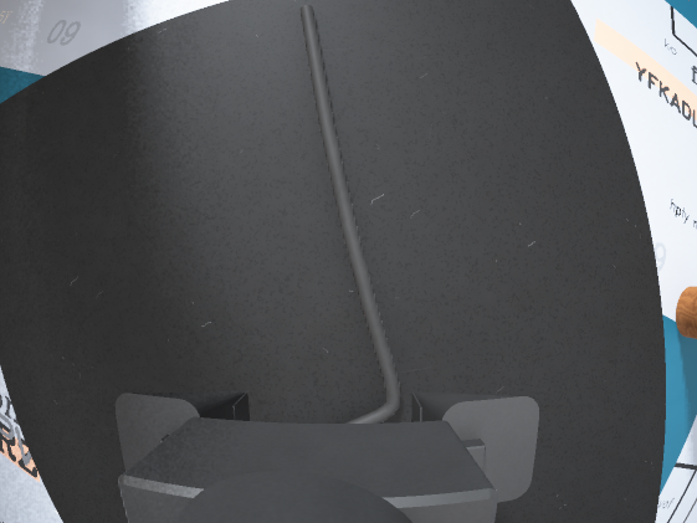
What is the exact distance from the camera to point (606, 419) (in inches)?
6.58

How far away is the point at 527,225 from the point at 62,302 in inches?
9.11

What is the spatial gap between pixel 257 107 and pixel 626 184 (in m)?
0.20

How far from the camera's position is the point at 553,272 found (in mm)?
167

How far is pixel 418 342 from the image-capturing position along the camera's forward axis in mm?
164

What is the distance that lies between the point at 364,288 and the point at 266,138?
79mm

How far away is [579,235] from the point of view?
0.17 m

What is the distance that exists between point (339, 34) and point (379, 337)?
14.3cm

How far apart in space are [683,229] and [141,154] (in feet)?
1.00

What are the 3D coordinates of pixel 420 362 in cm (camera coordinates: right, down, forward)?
(3.2, 4.4, 16.4)

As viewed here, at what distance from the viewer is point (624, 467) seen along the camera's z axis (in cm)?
16.7

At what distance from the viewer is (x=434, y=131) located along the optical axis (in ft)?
0.54

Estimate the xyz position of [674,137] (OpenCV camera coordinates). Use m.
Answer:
(0.203, -0.080, 0.173)

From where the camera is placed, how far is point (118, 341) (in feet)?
0.52

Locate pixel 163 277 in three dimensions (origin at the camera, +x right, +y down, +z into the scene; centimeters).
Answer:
(-8.3, 0.7, 16.0)

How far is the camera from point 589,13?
0.565 ft

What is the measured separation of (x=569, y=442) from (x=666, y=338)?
8.7cm

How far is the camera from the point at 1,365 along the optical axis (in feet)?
0.51
